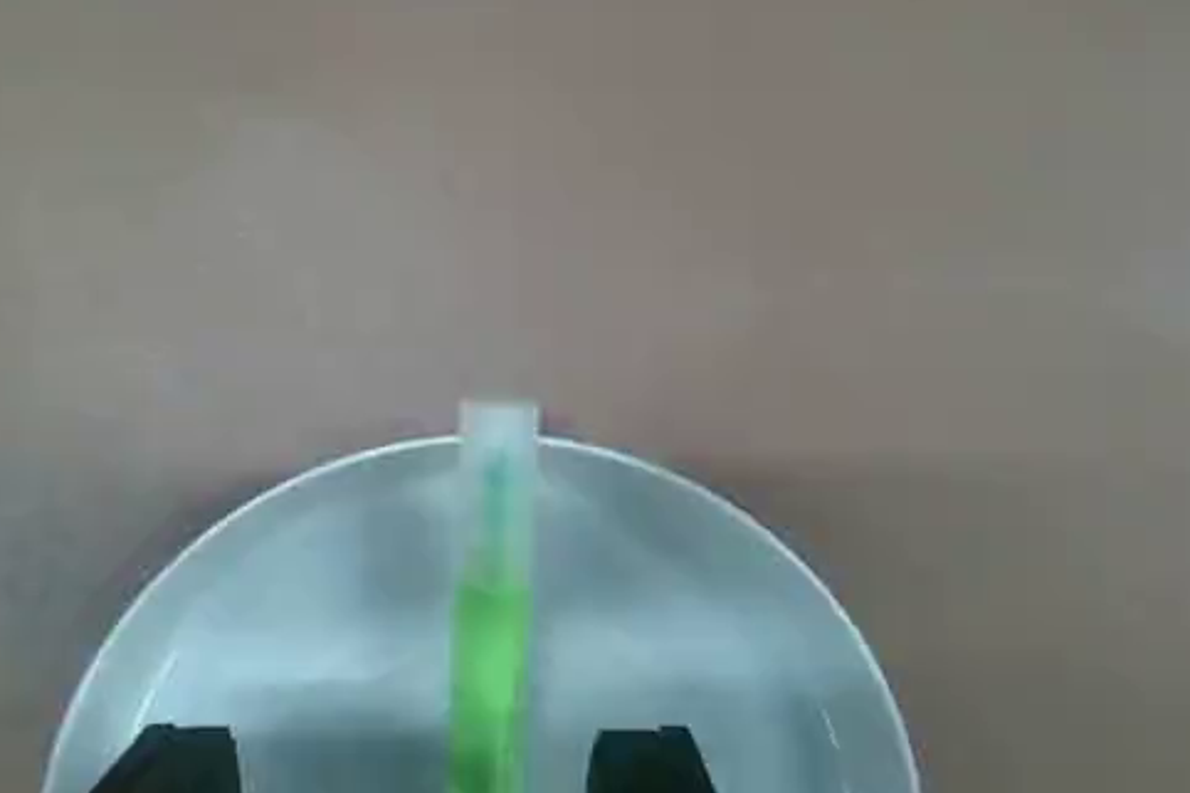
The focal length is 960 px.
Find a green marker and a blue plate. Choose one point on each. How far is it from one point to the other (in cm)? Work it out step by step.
Green marker: at (480, 769), depth ~ 20.0 cm
Blue plate: at (253, 621), depth ~ 20.6 cm
Gap across the image ~ 5.7 cm
Depth gap = 20.6 - 20.0 = 0.6 cm
Distance = sqrt(gap across the image**2 + depth gap**2) = sqrt(5.7**2 + 0.6**2) = 5.7 cm
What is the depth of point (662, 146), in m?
0.213
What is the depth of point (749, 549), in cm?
20.1
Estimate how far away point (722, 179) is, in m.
0.214
